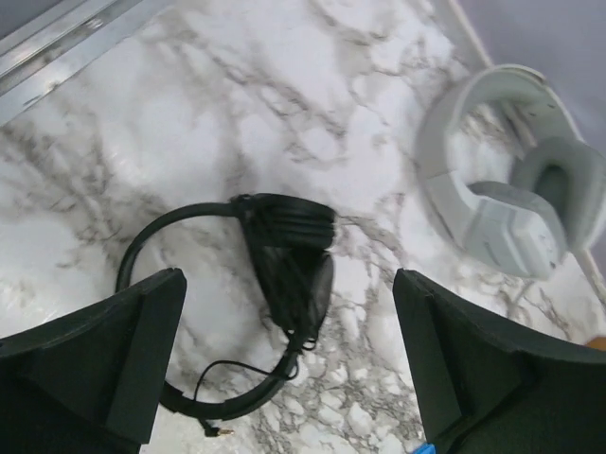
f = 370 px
Is the fingertip distance to the plug loose at (x=220, y=430) shorter than 10 cm? no
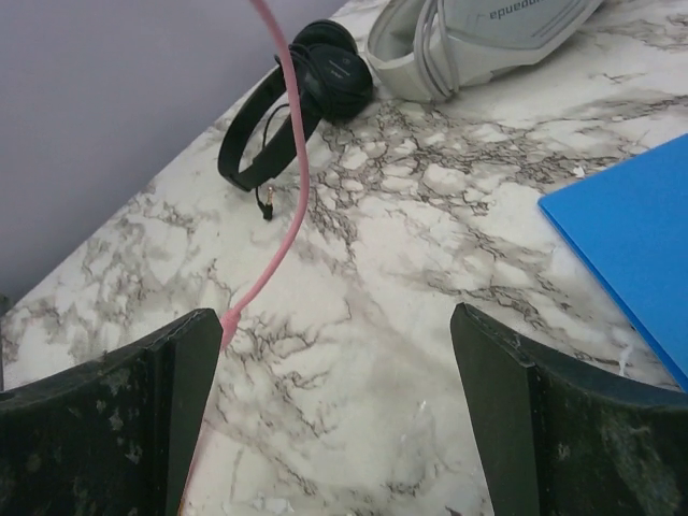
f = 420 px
Is the fingertip distance to the blue sheet at (x=634, y=238) shorter than 7 cm? no
